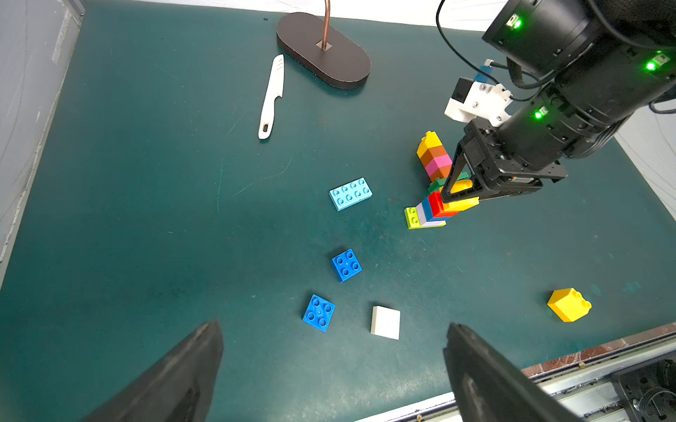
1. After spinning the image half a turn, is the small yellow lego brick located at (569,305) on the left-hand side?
Yes.
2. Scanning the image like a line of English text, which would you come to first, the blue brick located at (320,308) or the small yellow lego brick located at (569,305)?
The blue brick.
